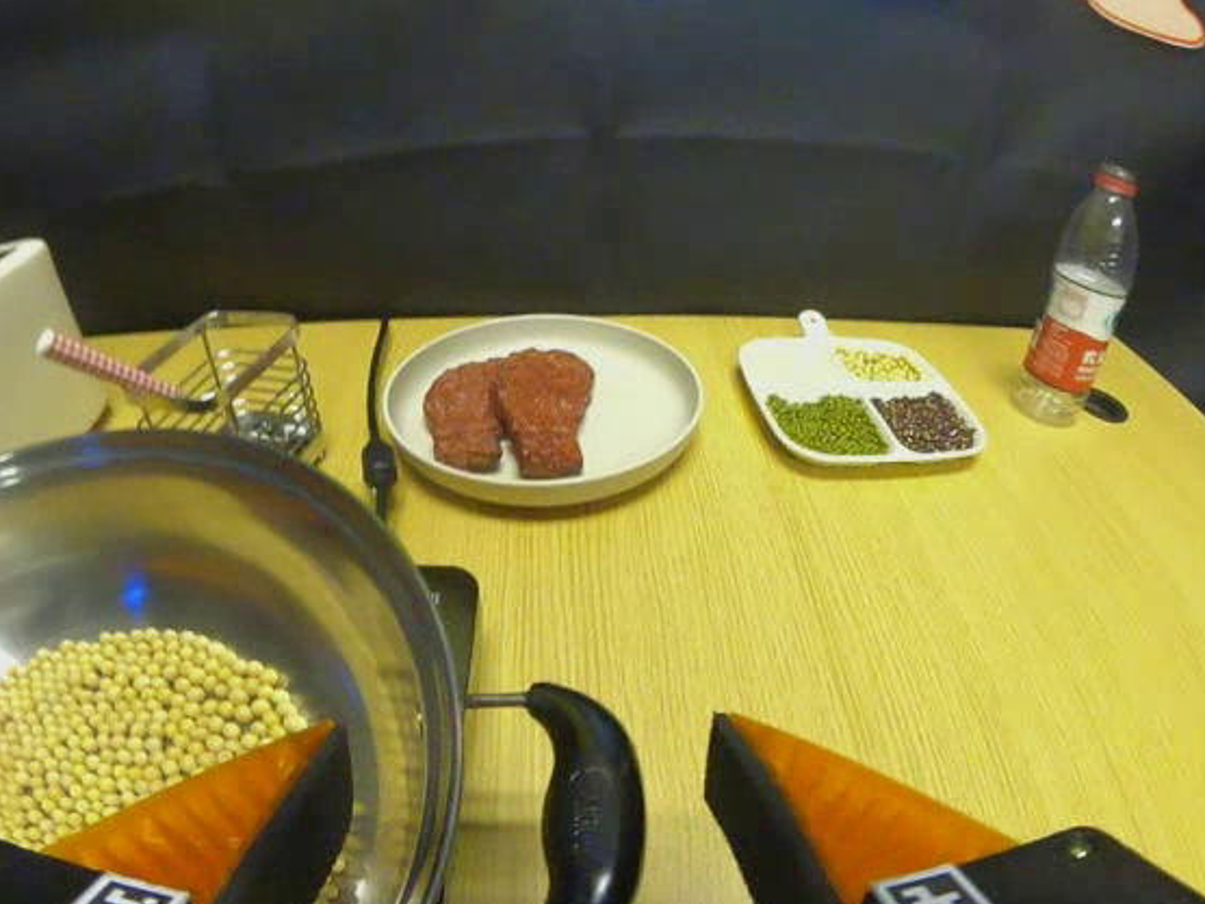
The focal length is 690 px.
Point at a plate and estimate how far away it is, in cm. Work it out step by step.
Pixel: (646, 382)
Opposite edges: (382, 410), (701, 410)
Span in pixels = 701 − 382 = 319 px
Real span ≈ 20.3 cm
Distance from the camera = focal length × real span ÷ span in pixels = 690 × 20.3 ÷ 319 = 43.9 cm
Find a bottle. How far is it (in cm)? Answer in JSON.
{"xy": [1097, 246], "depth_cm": 34.0}
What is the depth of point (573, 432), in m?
0.413
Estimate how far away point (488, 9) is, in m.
0.427
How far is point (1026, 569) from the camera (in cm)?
31.2
